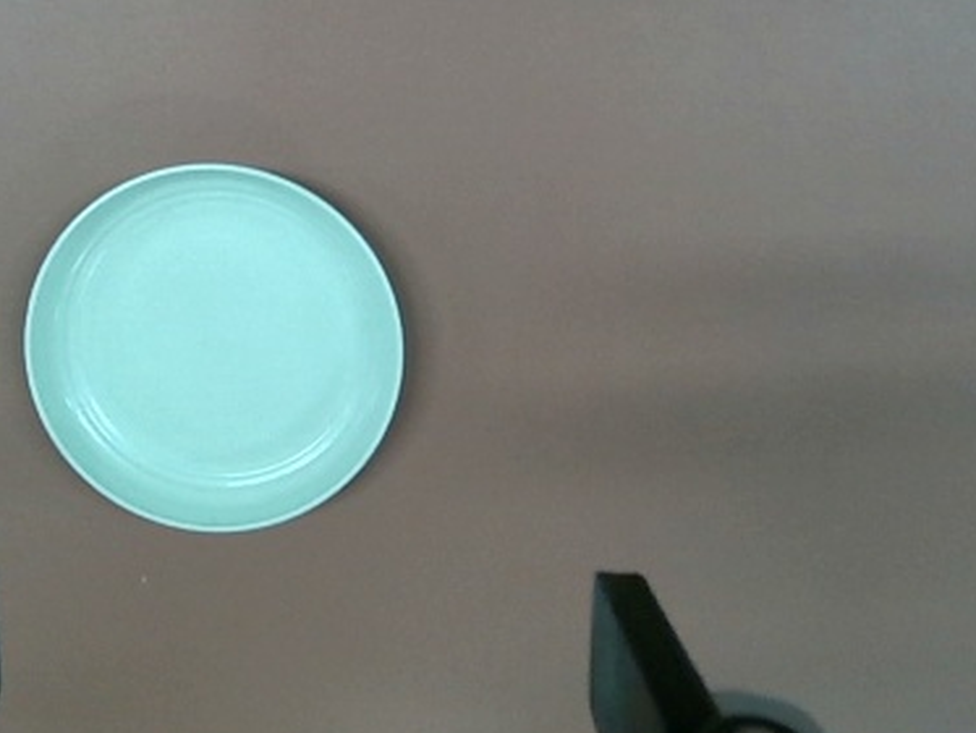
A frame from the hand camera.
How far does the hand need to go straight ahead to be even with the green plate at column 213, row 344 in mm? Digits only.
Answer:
384
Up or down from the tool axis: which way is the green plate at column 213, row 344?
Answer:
down
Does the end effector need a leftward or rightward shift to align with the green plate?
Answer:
left
